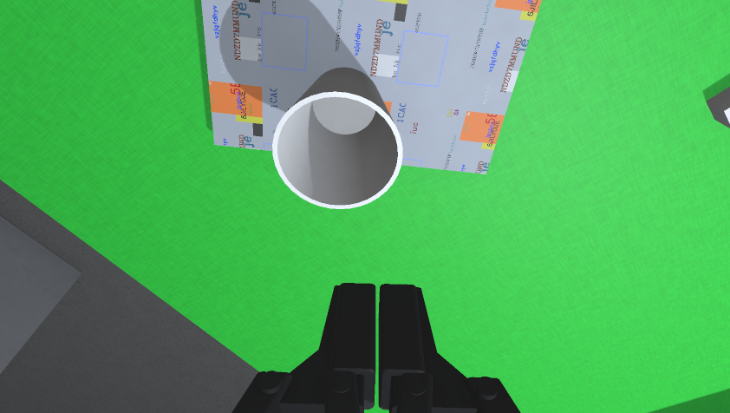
[request] What's the camera depth reading for the cup near x=338, y=142? I need it in millimetres. No need to be exact.
[reply] 329
[request] Which is at a greater distance from the camera, the book near x=393, y=42 or the spot at x=85, y=196?
[reply] spot at x=85, y=196
[request] How far back from the lens is the spot at x=140, y=33? I need it in millimetres. No need to be exact.
[reply] 318
[request] I'd like the distance from the camera to the spot at x=625, y=341. I need it in millimetres. No need to be exact.
[reply] 512
[request] Work out how far the spot at x=687, y=127 is from the camera's viewpoint. I need it in millimetres. No need to be exact.
[reply] 357
